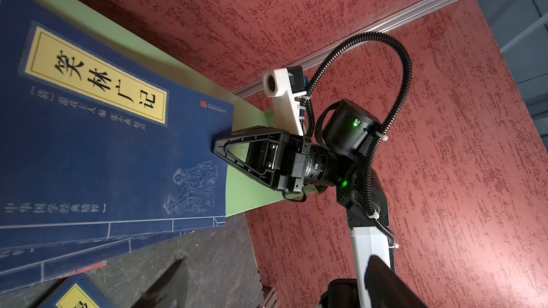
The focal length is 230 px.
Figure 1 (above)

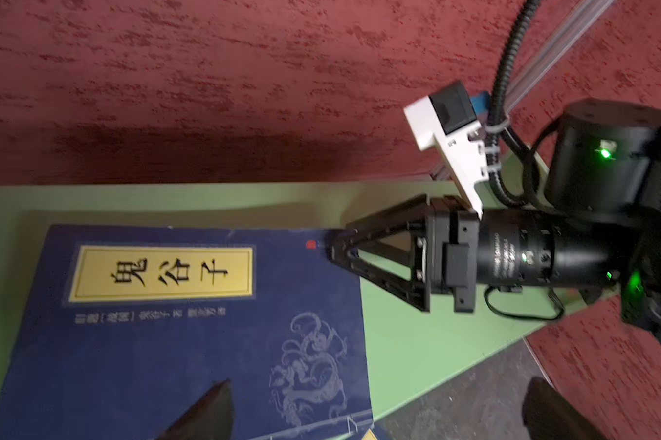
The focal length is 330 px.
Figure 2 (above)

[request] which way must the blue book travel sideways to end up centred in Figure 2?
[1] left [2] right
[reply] 2
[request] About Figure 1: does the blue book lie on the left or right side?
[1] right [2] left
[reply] 2
